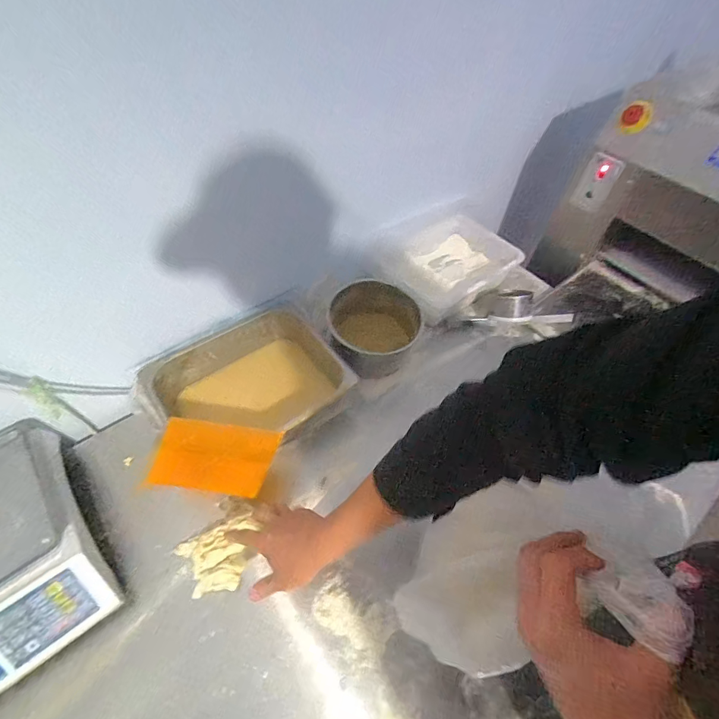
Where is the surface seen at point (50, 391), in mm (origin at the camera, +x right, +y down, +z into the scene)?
(-504, 52, 615)

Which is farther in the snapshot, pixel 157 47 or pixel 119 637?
pixel 119 637

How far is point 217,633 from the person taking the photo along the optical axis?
0.562 m

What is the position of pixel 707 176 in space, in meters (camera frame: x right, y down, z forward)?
(0.701, -0.368, 0.760)

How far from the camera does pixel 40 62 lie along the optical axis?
0.448 meters

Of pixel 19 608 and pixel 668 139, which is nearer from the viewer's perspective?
pixel 19 608

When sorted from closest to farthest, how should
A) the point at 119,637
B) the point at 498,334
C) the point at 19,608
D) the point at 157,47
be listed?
the point at 157,47 < the point at 19,608 < the point at 119,637 < the point at 498,334

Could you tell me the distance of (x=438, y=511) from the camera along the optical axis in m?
0.418

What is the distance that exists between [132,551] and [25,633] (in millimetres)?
147

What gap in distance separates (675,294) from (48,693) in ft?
4.902

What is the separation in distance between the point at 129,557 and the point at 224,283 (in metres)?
0.511

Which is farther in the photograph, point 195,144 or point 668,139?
point 668,139

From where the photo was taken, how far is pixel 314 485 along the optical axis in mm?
691

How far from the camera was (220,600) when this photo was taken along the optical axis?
577mm

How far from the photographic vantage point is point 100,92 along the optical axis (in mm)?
483

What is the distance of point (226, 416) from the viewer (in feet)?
2.516

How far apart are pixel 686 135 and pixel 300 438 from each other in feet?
3.364

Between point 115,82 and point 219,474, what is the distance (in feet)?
1.787

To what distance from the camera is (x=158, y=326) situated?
0.720 meters

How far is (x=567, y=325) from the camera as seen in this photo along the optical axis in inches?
36.19

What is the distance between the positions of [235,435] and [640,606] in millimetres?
536

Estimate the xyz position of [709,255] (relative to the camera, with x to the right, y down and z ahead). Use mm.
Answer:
(845, -252, 912)

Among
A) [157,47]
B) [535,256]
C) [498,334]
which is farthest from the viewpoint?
[535,256]
